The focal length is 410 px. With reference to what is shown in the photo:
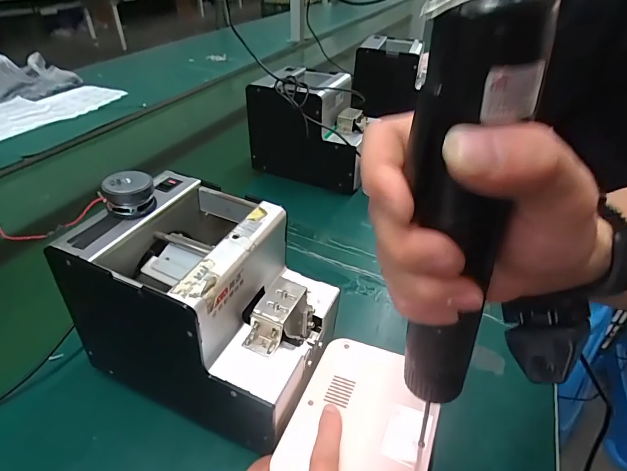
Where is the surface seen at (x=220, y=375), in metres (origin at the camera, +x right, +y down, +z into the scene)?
(-0.065, 0.097, 0.282)

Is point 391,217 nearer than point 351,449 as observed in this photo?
Yes

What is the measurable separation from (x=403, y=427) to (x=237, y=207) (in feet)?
0.70

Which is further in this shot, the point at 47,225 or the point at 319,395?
the point at 47,225

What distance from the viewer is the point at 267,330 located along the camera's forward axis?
12.21 inches

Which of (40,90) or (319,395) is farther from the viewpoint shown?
(40,90)

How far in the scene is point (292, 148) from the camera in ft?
2.05

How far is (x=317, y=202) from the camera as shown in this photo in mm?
613

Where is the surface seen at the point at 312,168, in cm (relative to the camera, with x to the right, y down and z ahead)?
(-0.1, -10.5, 63.4)

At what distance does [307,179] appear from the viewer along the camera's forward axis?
652 mm

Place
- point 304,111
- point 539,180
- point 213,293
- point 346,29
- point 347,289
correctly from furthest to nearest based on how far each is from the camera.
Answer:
point 346,29 → point 304,111 → point 347,289 → point 213,293 → point 539,180

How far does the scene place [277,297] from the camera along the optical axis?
313mm

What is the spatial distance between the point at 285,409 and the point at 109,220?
0.19 metres

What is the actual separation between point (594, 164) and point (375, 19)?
1557 millimetres

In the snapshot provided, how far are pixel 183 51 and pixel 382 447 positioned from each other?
4.356ft

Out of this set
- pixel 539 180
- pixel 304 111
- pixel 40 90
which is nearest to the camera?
pixel 539 180

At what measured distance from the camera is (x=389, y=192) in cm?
16.0

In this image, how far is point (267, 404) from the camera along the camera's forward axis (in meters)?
0.27

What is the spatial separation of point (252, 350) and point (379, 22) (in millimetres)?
2138

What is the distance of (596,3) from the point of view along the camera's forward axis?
0.68 metres

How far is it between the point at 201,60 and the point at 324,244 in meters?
1.01

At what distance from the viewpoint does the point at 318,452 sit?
257mm

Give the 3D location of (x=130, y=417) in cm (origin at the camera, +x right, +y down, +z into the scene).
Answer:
(-15.0, 14.9, 33.3)
